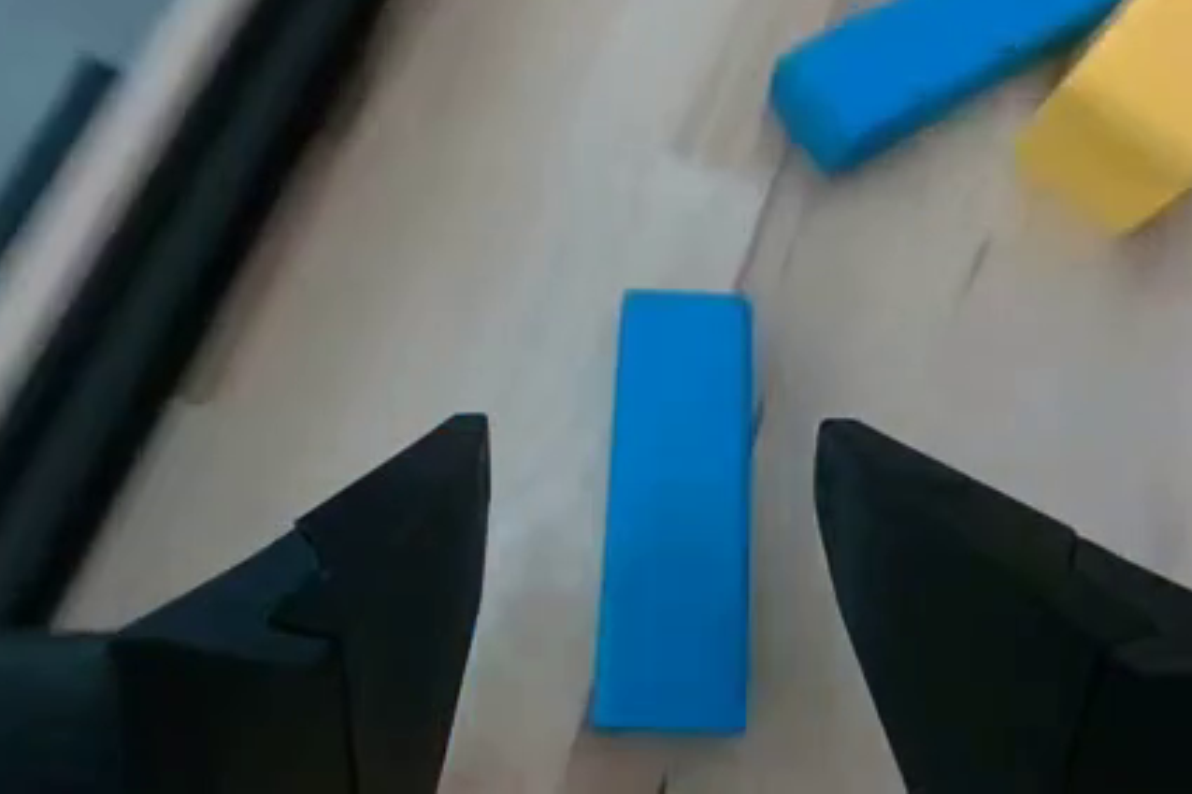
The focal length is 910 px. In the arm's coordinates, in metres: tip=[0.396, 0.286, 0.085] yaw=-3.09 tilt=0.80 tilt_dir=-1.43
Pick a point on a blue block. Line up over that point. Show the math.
Blue block: pixel (682, 498)
Going straight down, the gripper lands at: (661, 536)
Gap right in the image: about 0.003 m
Gap up in the image: about 0.006 m
Image right, in the arm's axes = (cos(yaw), sin(yaw)) = (cos(-3.09), sin(-3.09)) = (-0.999, -0.052)
Image up, in the arm's axes = (-sin(yaw), cos(yaw)) = (0.052, -0.999)
Move = gap right * image right + gap up * image up = 0.003 * (-0.999, -0.052) + 0.006 * (0.052, -0.999) = (-0.003, -0.006) m
Goal = tip + move = (0.396, 0.286) + (-0.003, -0.006) = (0.393, 0.280) m
Distance to move = sqrt((-0.003)^2 + (-0.006)^2) = 0.007 m
Already lined up (within 0.02 m)? 0.007 < 0.02, so yes
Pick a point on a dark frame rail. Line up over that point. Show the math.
Dark frame rail: pixel (203, 206)
Going straight down, the gripper lands at: (661, 536)
Gap right in the image: about -0.087 m
Gap up in the image: about 0.062 m
Image right, in the arm's axes = (cos(yaw), sin(yaw)) = (cos(-3.09), sin(-3.09)) = (-0.999, -0.052)
Image up, in the arm's axes = (-sin(yaw), cos(yaw)) = (0.052, -0.999)
Move = gap right * image right + gap up * image up = -0.087 * (-0.999, -0.052) + 0.062 * (0.052, -0.999) = (0.090, -0.057) m
Goal = tip + move = (0.396, 0.286) + (0.090, -0.057) = (0.486, 0.229) m
Distance to move = sqrt(0.090^2 + (-0.057)^2) = 0.107 m
Already lined up (within 0.02 m)? 0.107 >= 0.02, so no
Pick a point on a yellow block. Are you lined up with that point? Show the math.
Yellow block: pixel (1187, 51)
Going straight down, the gripper lands at: (661, 536)
Gap right in the image: about 0.104 m
Gap up in the image: about 0.086 m
Image right, in the arm's axes = (cos(yaw), sin(yaw)) = (cos(-3.09), sin(-3.09)) = (-0.999, -0.052)
Image up, in the arm's axes = (-sin(yaw), cos(yaw)) = (0.052, -0.999)
Move = gap right * image right + gap up * image up = 0.104 * (-0.999, -0.052) + 0.086 * (0.052, -0.999) = (-0.099, -0.091) m
Goal = tip + move = (0.396, 0.286) + (-0.099, -0.091) = (0.297, 0.195) m
Distance to move = sqrt((-0.099)^2 + (-0.091)^2) = 0.134 m
Lined up (within 0.02 m)? 0.134 >= 0.02, so no
